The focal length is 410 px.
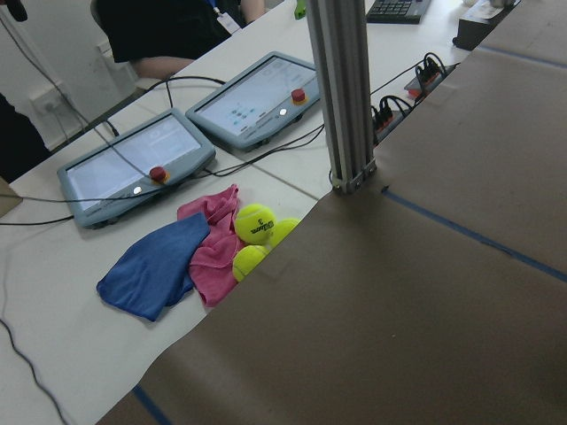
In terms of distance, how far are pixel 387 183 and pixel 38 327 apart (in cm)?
59.4

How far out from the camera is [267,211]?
0.67 metres

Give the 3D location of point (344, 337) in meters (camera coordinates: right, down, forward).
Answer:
(0.067, 0.136, 0.456)

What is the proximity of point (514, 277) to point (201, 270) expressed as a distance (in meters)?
0.44

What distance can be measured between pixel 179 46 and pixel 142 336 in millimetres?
1087

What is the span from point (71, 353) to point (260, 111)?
575 mm

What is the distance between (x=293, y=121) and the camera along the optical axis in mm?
877

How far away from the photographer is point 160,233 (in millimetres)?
725

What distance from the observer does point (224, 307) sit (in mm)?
507

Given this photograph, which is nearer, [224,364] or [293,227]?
[224,364]

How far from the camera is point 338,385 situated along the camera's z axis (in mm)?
425

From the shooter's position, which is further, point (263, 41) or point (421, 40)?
point (263, 41)

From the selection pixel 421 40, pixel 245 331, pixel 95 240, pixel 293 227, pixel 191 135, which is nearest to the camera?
pixel 245 331

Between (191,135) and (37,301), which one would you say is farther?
(191,135)

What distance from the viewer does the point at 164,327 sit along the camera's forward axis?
0.62 m

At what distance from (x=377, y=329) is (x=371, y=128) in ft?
0.85

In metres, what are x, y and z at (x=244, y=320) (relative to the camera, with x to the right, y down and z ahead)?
(-0.047, 0.126, 0.492)

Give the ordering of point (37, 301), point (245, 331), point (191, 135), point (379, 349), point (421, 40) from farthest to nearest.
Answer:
1. point (421, 40)
2. point (191, 135)
3. point (37, 301)
4. point (245, 331)
5. point (379, 349)

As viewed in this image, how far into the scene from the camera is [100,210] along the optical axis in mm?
786

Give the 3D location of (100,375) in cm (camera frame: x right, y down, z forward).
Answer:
(-26.2, 23.0, 58.7)

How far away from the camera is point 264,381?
0.44m

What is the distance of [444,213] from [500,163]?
0.12 m

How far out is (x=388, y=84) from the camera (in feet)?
2.96
